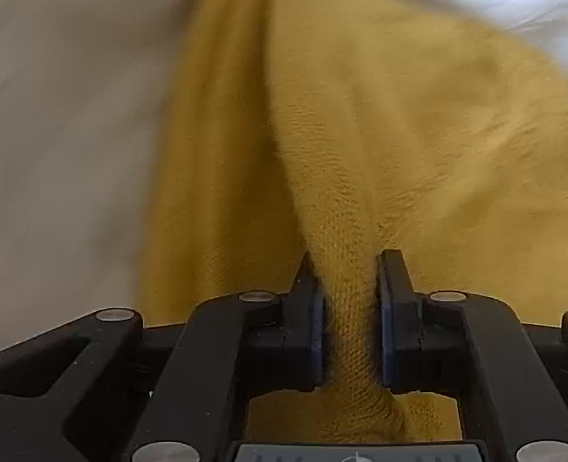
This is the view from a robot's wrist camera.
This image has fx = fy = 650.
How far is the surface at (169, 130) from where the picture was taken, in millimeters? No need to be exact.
168
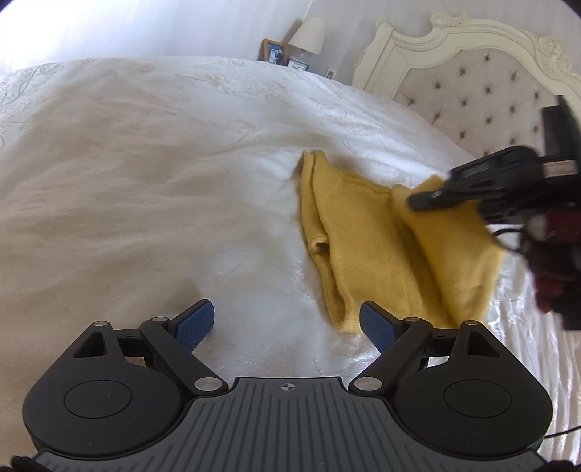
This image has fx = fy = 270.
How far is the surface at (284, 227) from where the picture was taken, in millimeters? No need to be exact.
230
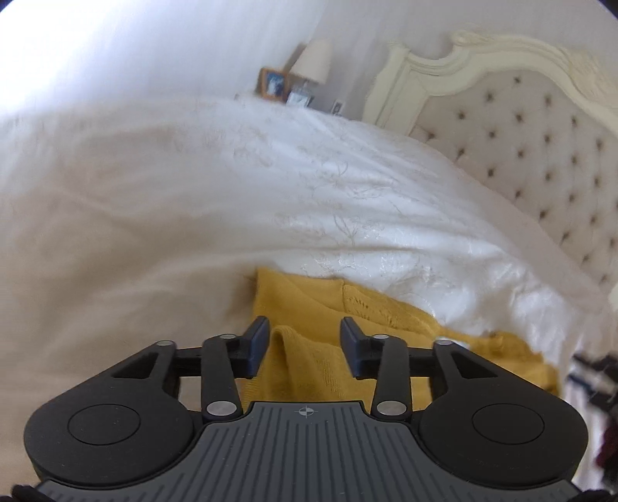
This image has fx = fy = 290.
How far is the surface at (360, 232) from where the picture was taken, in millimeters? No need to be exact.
336
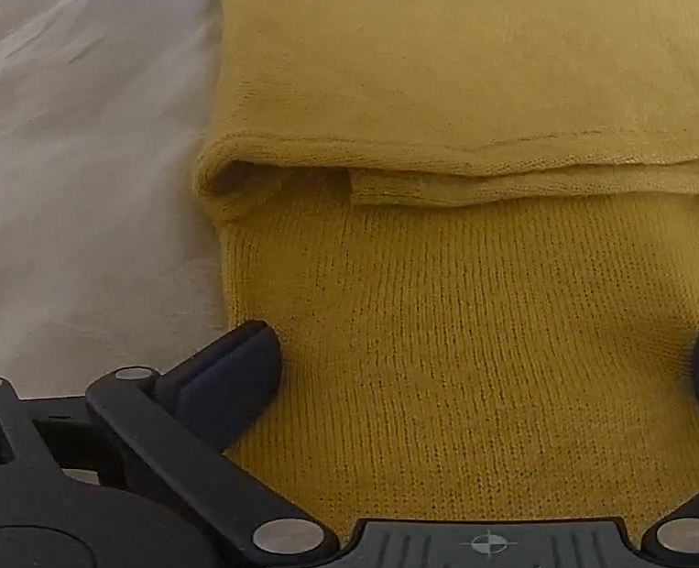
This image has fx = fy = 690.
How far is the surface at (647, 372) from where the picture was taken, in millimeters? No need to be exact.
115
